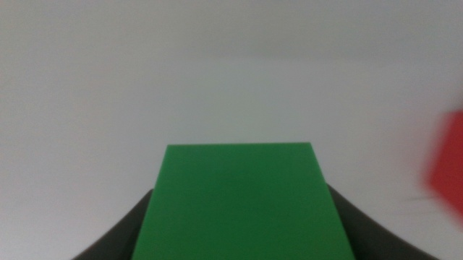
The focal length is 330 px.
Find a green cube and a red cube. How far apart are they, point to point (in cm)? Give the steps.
Green cube: at (246, 204), depth ≈ 9.4 cm
Red cube: at (446, 170), depth ≈ 19.2 cm
Offset in the image plane ≈ 12.2 cm
Depth offset = 19.2 - 9.4 = 9.8 cm
Distance = √(offset in the image plane² + depth offset²) = √(12.2² + 9.8²) = 15.6 cm
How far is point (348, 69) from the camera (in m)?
0.185
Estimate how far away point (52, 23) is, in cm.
17.1
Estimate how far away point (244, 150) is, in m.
0.118
